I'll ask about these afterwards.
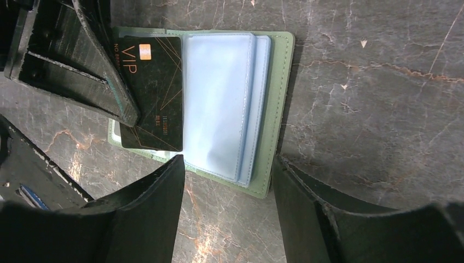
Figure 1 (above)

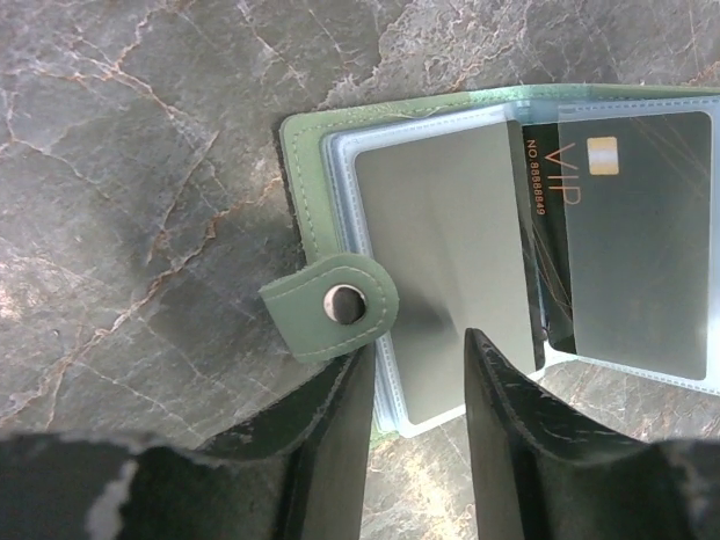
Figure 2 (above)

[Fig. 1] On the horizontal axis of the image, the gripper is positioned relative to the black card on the right.
